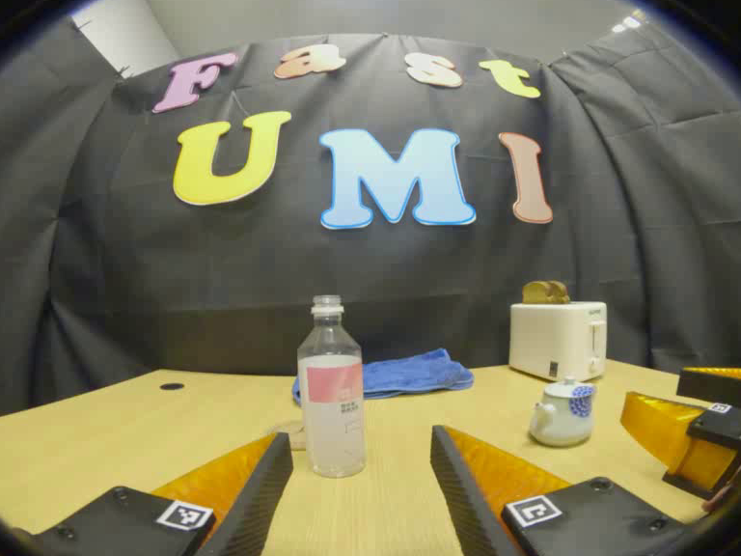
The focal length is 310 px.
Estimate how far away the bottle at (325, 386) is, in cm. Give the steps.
Actual span ≈ 6.1 cm
Opposite edges: (299, 388), (362, 384)
Span in pixels = √((362 − 299)² + (388 − 384)²) = 63 px
Depth = focal length × actual span / span in pixels = 310 × 6.1 / 63 = 30.0 cm
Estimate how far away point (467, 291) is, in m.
0.703
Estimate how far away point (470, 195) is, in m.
0.700
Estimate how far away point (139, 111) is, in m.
0.741
